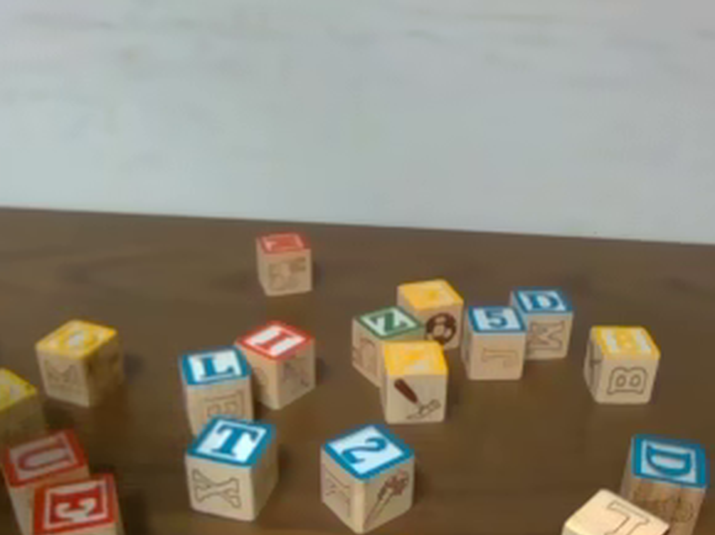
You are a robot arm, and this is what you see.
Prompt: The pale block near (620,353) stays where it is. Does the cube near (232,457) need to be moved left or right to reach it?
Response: Right

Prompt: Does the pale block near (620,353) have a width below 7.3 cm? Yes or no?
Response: Yes

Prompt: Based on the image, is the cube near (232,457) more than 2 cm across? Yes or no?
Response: Yes

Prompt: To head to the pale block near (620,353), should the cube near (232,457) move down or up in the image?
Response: Up

